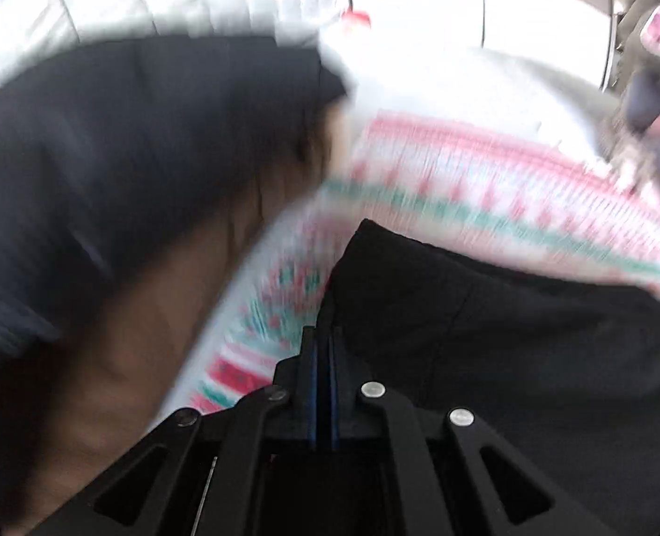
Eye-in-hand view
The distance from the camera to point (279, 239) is 16.7 centimetres.
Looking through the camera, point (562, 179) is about 18.9 centimetres away.
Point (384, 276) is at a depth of 13.8 centimetres.
